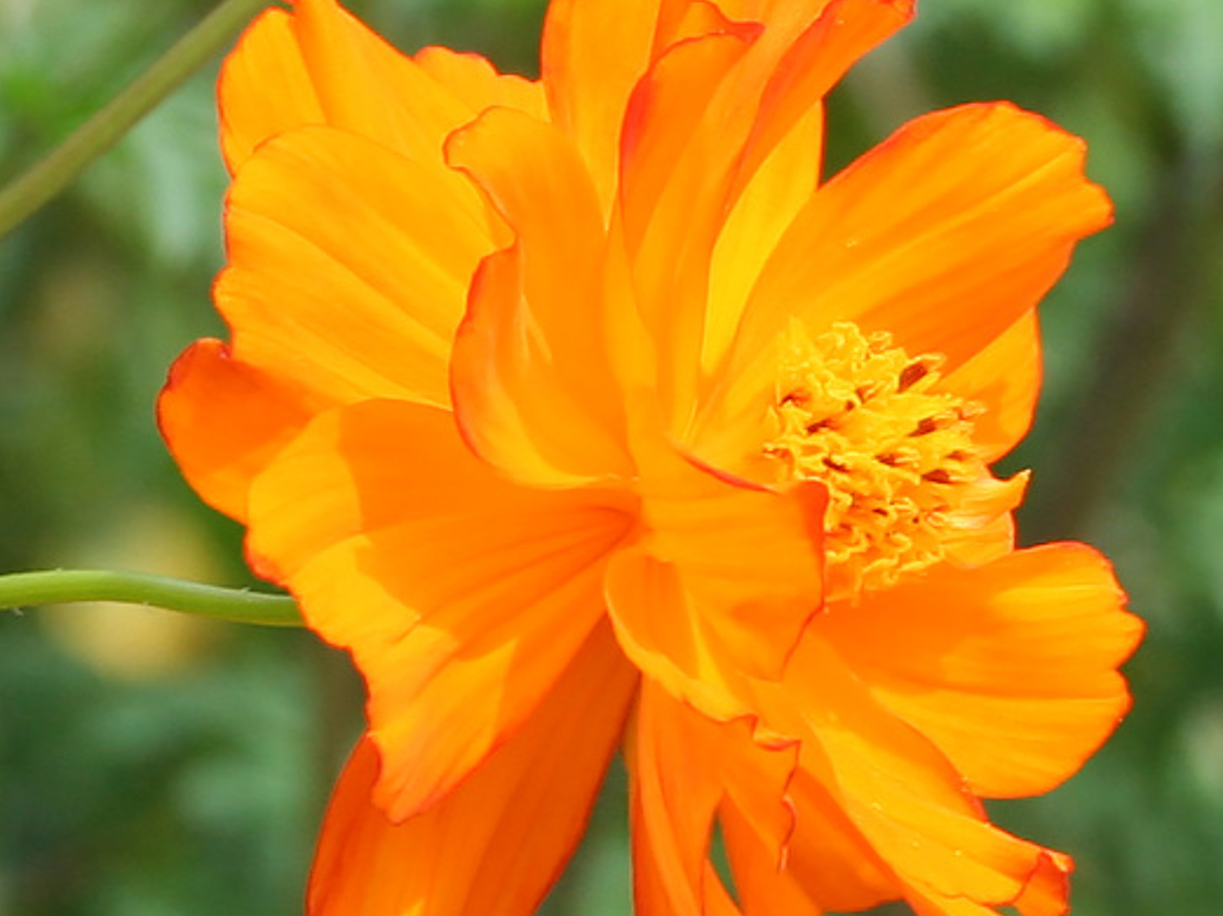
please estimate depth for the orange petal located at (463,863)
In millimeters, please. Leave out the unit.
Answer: 202
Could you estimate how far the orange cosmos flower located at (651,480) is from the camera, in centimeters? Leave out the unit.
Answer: 21
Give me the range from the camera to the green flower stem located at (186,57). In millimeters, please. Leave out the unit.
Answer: 200
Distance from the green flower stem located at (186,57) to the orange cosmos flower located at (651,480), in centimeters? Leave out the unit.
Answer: 3
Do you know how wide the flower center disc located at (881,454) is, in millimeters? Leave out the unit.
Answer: 14
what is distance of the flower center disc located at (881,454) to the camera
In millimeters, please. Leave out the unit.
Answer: 229
